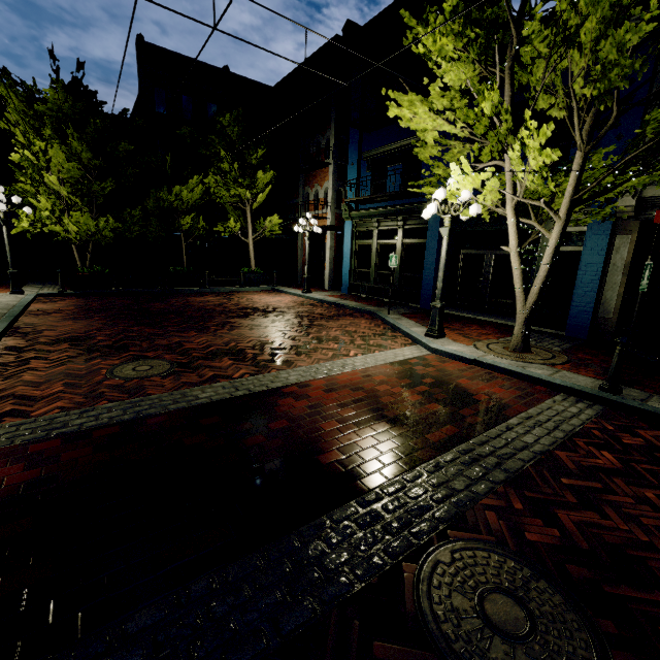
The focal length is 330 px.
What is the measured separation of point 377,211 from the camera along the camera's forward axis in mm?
14172

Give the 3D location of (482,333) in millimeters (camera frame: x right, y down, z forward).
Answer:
(4134, 98, 8969)

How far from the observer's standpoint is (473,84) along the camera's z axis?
552cm

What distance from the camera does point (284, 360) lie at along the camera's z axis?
6434 millimetres

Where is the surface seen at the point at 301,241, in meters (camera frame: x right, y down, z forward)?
(-1.73, -5.39, 20.19)

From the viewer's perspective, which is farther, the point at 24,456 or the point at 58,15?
the point at 58,15

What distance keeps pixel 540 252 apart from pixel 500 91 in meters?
5.17

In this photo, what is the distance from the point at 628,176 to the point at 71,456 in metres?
9.43

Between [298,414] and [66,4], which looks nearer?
[298,414]

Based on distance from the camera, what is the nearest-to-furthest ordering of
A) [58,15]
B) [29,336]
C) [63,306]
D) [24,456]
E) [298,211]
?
[24,456] → [29,336] → [63,306] → [298,211] → [58,15]

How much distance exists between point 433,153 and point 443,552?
8.58 meters

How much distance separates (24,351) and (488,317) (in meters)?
12.2

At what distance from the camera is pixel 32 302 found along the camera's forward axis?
1122 centimetres

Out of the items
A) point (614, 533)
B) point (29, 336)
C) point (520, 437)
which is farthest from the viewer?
point (29, 336)

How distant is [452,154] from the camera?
313 inches

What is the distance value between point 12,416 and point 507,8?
992 centimetres

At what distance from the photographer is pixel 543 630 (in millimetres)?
1891

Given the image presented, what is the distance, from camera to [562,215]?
6.33 m

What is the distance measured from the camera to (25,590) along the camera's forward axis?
78.4 inches

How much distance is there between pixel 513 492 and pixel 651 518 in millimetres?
1069

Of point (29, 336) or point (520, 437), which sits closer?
point (520, 437)

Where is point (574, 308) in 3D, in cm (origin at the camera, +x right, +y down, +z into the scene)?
(654, -56, 881)

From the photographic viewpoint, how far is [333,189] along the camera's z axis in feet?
56.6
